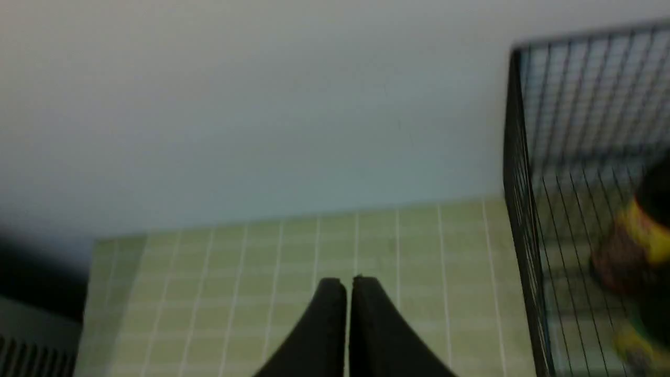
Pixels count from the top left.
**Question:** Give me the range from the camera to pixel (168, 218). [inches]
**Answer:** 23.4 in

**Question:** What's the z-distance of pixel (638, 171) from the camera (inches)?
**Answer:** 18.8 in

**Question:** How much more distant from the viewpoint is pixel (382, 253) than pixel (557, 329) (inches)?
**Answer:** 3.5 in

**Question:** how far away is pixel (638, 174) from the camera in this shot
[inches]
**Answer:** 18.8 in

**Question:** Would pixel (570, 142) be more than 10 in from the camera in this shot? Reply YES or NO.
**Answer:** YES

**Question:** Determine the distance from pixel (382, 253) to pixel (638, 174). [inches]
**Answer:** 10.6 in

